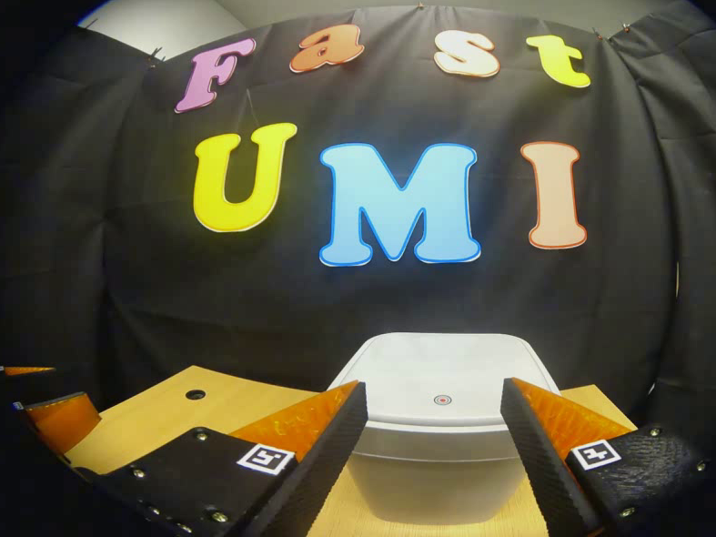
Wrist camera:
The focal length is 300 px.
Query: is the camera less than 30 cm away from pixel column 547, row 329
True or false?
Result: false
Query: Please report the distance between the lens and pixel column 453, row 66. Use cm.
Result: Estimated at 56.3 cm.
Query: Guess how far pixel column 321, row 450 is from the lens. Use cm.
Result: 8.5 cm.
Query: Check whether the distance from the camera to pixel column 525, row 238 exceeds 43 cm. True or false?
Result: true
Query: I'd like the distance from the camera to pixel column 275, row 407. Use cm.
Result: About 57.4 cm.
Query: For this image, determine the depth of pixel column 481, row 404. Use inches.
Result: Approximately 7.4 in.
